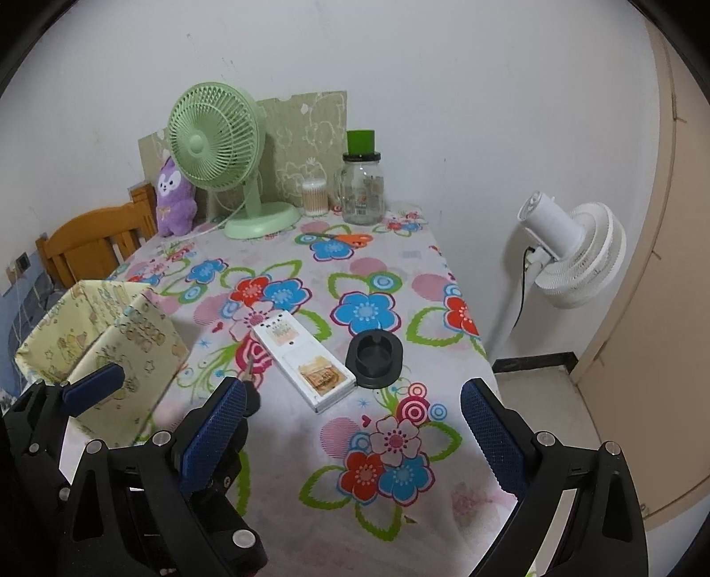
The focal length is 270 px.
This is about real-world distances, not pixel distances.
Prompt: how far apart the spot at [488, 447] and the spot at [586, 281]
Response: 0.549 metres

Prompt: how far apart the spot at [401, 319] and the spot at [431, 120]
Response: 0.500 metres

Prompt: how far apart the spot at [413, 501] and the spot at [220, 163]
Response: 0.520 metres

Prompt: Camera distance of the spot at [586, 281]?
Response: 0.408 metres

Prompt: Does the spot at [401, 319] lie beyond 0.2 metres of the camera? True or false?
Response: true

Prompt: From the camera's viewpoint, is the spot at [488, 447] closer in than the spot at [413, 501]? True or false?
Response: true

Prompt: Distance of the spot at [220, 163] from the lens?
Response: 0.383 metres

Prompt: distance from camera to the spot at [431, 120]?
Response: 0.510 metres

